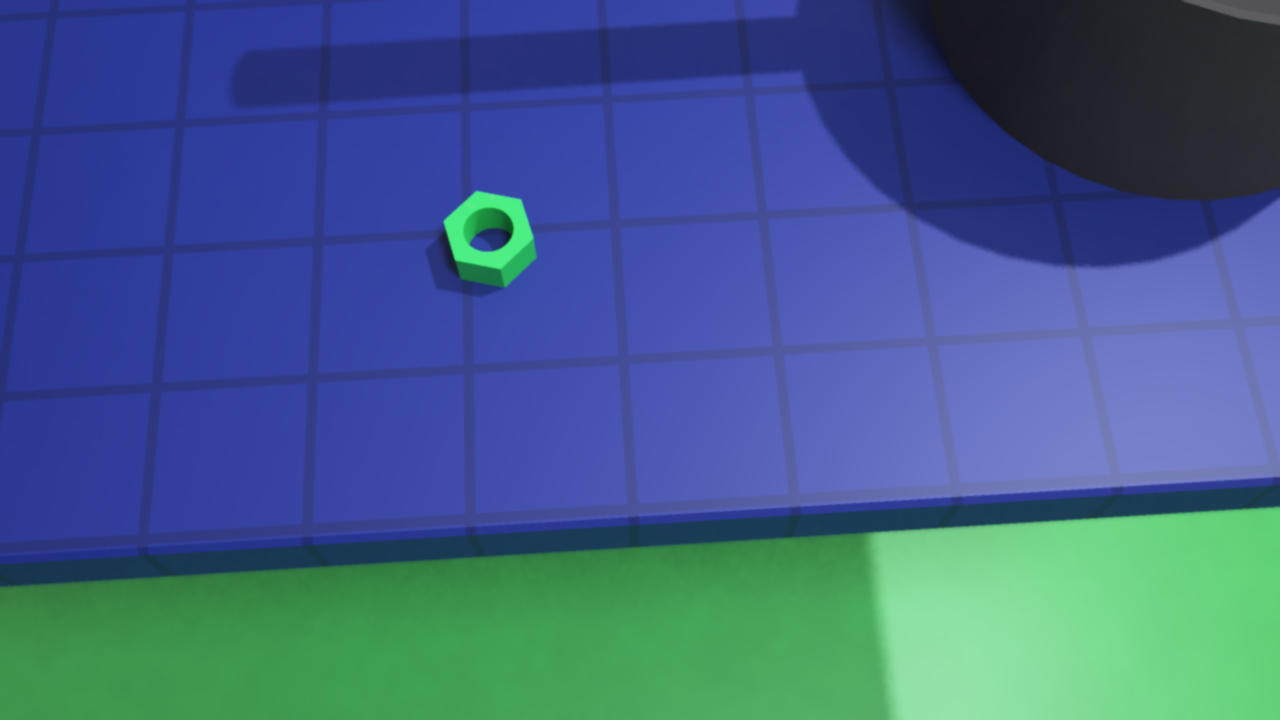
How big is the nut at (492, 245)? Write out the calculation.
Real size ≈ 3.2 cm
Edge pixels: (477, 192), (505, 286)
Size in pixels = sqrt((505 - 477)^2 + (286 - 192)^2) = 98 px
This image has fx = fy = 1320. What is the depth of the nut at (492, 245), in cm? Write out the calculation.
Distance from the camera = focal length * real size / size in pixels = 1320 * 3.2 / 98 = 43.1 cm
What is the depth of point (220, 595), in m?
1.103
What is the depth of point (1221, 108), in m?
0.389
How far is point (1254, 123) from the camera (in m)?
0.395
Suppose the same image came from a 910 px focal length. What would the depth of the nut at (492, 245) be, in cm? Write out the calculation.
Distance from the camera = focal length * real size / size in pixels = 910 * 3.2 / 98 = 29.7 cm
